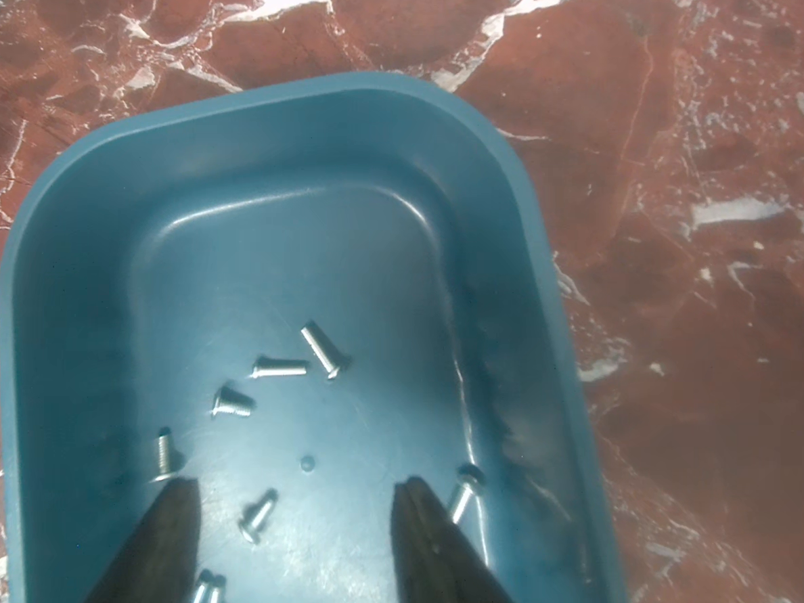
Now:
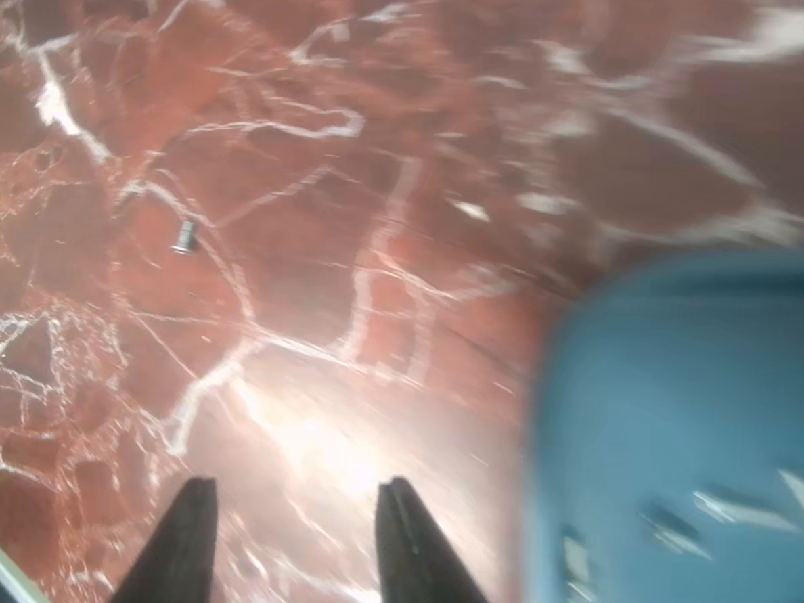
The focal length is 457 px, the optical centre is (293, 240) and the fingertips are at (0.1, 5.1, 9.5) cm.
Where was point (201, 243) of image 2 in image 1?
out of view
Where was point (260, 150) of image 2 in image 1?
out of view
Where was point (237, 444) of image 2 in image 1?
out of view
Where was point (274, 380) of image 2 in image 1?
out of view
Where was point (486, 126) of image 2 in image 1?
[83, 87]
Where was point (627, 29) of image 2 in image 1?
[179, 1]
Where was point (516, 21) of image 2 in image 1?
[100, 0]
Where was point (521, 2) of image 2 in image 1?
out of view
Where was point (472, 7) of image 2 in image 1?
out of view
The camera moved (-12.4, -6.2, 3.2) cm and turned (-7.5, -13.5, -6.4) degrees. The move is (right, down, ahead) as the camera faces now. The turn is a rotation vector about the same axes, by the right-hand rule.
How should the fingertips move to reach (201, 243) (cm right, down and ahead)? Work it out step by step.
Same point in image 1: out of view, so can't triangulate
Depth by eye ≈ 24.4 cm
Right of the camera = (x − centre x) × depth / focal length = (201 − 293) × 24.4 / 457 = -4.9 cm
Down from the camera = (y − centre y) × depth / focal length = (243 − 240) × 24.4 / 457 = 0.2 cm
From the fingertips = (right, down, depth) − fingertips = (-4.9, 0.2, 24.4) − (0.1, 5.1, 9.5) = (-5.0, -4.9, 14.9) cm
Between the fingers? no
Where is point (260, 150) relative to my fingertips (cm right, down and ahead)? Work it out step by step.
Same point in image 1: out of view, so can't triangulate
Depth by eye ≈ 23.4 cm
Right of the camera ≈ -1.7 cm
Down from the camera ≈ -4.3 cm
From the fingertips = (right, down, depth) − fingertips = (-1.7, -4.3, 23.4) − (0.1, 5.1, 9.5) = (-1.8, -9.4, 13.9) cm
Between the fingers? no
